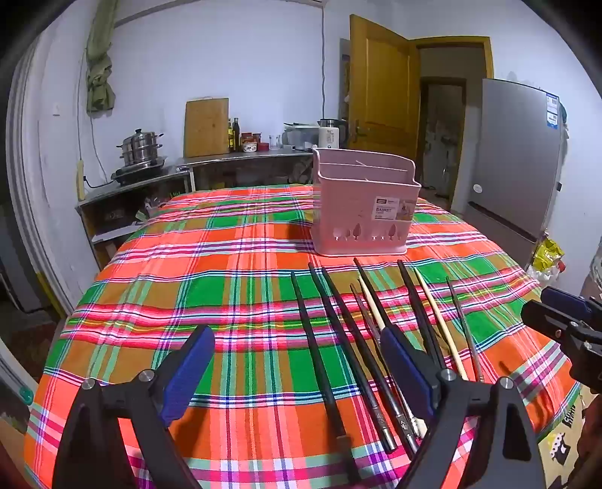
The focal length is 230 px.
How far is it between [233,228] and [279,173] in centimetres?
146.5

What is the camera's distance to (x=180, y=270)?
27.9 centimetres

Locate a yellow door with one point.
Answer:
(380, 90)

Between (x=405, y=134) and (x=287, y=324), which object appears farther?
(x=405, y=134)

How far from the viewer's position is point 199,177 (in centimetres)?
142.6

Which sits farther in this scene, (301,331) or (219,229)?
(219,229)

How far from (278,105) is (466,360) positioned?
1912 millimetres

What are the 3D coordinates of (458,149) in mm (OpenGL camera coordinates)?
(2148, 1524, -2281)

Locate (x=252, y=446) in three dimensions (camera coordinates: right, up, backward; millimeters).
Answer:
(-30, -122, -116)

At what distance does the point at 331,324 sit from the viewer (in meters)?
0.22

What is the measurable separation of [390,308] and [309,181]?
1.72 metres

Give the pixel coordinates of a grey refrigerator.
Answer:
(516, 162)

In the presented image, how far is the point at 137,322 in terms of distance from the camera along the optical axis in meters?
0.20

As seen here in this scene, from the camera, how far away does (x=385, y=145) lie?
5.526 feet

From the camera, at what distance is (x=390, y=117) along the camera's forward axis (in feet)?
5.13

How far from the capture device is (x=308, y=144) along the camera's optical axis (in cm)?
154.7

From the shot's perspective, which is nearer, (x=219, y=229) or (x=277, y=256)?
(x=277, y=256)

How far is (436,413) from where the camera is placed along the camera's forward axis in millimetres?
51

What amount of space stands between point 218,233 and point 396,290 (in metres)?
0.28
